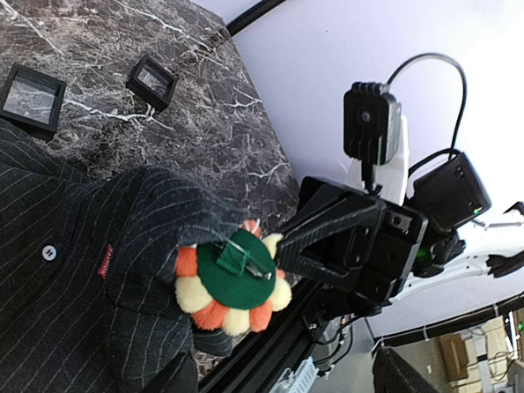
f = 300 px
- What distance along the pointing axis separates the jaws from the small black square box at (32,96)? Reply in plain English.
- 19.2 cm ahead.
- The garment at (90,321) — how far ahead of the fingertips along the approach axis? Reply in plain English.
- Something like 6.5 cm.
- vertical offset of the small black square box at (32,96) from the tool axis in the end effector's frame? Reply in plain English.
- It's 10.1 cm up.
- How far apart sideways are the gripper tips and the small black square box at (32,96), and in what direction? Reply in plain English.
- Estimate: 25.6 cm left.
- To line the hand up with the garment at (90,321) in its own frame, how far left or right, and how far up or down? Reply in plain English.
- Move the gripper 13.3 cm left and 5.7 cm down.
